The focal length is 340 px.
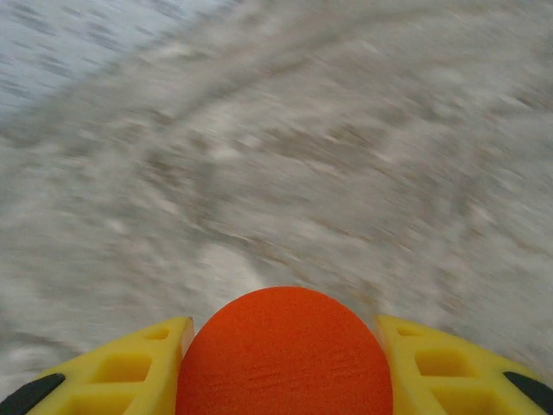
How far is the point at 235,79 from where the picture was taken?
0.366 metres

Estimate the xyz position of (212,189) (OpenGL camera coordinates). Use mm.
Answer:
(-64, 18, -331)

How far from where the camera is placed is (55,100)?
570mm

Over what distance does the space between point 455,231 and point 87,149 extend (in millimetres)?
466

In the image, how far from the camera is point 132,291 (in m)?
0.338

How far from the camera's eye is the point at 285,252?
0.271 meters

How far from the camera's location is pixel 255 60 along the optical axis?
360 millimetres

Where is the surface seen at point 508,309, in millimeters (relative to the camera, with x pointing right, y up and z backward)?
(132, -58, -192)

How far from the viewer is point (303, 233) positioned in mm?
269

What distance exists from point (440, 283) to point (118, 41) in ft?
1.694

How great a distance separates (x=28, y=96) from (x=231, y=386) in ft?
2.361

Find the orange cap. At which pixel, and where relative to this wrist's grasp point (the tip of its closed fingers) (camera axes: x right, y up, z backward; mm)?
(285,354), offset (1, 1, 14)

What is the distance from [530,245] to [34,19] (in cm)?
60.8

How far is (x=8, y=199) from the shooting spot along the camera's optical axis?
21.07 inches

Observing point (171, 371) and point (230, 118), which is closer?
point (171, 371)

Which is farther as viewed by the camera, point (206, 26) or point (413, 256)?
point (206, 26)

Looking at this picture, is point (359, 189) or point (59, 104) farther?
point (59, 104)

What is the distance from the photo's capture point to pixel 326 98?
300 millimetres
